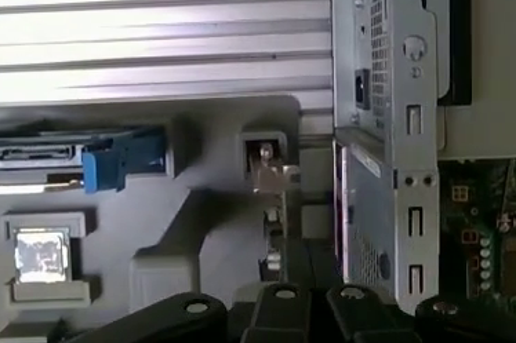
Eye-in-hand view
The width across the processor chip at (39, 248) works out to 35 mm.
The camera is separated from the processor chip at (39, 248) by 357 mm.
